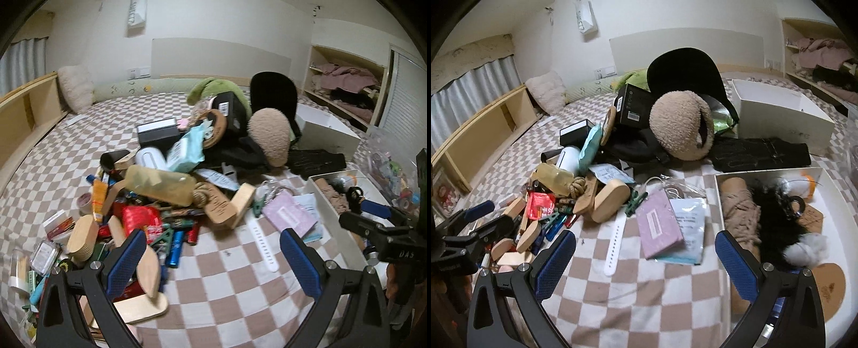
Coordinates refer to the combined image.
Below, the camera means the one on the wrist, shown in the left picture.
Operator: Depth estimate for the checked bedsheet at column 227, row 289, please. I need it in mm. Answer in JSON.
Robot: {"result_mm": 198}
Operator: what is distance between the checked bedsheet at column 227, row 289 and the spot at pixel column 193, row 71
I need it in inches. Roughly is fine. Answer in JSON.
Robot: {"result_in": 49}
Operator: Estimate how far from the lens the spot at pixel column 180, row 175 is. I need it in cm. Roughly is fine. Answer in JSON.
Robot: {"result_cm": 24}
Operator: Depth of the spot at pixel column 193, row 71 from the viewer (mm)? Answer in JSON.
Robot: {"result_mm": 978}
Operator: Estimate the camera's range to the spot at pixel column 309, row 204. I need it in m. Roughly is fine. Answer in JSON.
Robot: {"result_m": 0.29}
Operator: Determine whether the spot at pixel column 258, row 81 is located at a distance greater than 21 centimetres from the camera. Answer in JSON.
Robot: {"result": true}
